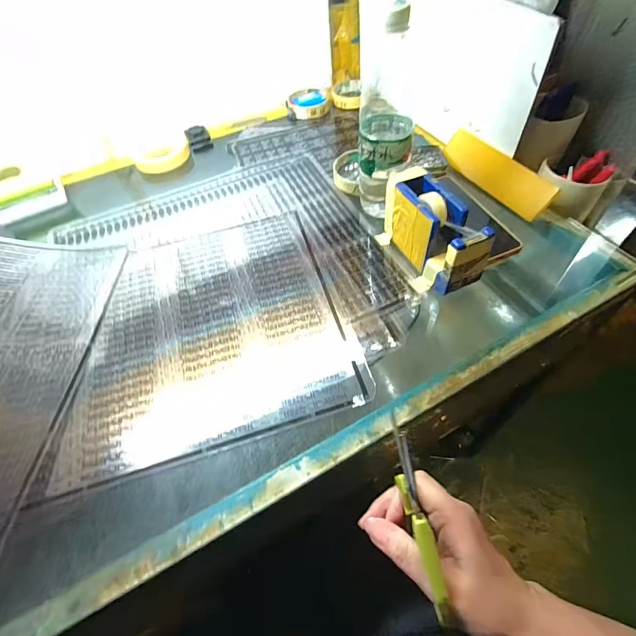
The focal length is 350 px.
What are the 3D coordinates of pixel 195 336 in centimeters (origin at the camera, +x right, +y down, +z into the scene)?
(-13.2, 1.8, 38.8)

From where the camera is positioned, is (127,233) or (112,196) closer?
(127,233)

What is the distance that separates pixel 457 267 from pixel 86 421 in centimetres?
38.6

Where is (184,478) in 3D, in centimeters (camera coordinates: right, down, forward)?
(-11.2, 13.3, 30.7)

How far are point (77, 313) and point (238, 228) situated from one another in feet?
0.71

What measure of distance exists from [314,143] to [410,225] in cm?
31.8

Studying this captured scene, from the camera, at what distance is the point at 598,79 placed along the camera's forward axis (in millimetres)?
434

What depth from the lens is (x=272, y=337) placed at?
0.38m

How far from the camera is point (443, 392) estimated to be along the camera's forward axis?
13.17 inches

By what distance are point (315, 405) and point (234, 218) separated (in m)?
0.30

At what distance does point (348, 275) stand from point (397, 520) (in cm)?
25.1

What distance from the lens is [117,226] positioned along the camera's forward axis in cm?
51.5

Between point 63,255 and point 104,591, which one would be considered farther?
point 63,255

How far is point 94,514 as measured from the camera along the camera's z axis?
298mm

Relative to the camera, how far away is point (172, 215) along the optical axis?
522 millimetres

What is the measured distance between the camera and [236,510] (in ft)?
0.97

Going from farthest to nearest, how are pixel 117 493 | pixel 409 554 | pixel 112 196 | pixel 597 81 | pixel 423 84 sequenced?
pixel 112 196 > pixel 423 84 > pixel 597 81 > pixel 117 493 > pixel 409 554

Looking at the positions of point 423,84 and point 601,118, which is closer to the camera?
point 601,118

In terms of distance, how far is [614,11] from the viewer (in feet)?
1.29

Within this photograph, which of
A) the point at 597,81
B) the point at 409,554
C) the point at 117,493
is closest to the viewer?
the point at 409,554

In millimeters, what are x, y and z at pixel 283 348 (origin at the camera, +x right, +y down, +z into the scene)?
(-35, 31, 371)

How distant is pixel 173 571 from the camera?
1.290 feet

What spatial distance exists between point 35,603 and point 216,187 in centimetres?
50.0
